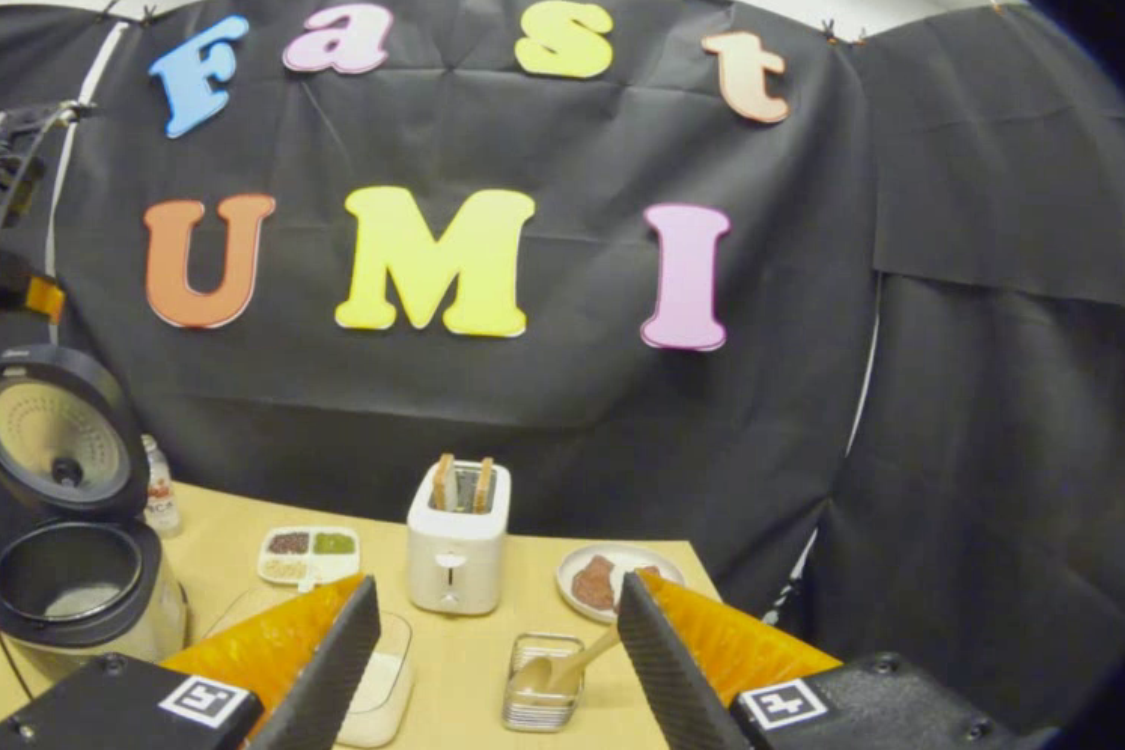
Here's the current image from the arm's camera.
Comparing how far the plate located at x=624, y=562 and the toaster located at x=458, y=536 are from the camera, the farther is the plate.
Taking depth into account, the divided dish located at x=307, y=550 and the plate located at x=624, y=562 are 51.4 cm apart.
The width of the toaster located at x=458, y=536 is 11.7 cm.
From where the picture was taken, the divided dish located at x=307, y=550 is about 70.8 cm away.
